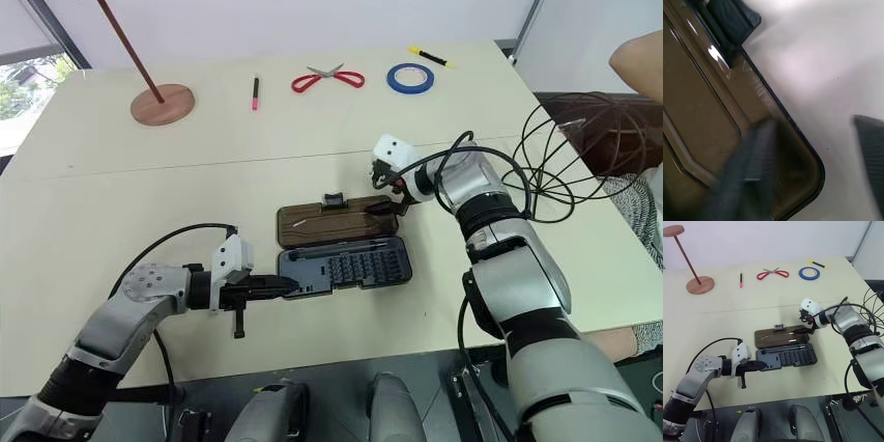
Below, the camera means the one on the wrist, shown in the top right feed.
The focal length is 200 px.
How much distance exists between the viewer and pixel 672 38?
0.391 feet

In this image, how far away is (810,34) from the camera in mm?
122

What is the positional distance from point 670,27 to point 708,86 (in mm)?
44

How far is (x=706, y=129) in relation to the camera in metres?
0.109

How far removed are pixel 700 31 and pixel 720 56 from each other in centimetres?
2.1

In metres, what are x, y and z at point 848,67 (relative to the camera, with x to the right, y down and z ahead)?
(0.044, -0.025, 0.117)

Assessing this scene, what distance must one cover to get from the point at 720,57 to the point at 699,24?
2.4cm

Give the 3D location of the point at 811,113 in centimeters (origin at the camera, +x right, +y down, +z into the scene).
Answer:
(2.0, 0.2, 10.8)

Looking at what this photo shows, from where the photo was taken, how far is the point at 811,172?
0.092m

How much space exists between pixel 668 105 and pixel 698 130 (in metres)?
0.021

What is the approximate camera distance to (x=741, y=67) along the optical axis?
0.113 metres

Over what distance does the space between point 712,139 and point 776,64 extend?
2.13 inches

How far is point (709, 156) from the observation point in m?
0.106

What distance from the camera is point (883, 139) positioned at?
0.235 ft

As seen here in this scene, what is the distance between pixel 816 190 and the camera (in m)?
0.087

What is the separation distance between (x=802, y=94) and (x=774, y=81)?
17 mm

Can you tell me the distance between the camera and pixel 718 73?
0.368ft

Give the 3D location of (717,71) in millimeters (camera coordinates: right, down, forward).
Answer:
(-30, -21, 112)
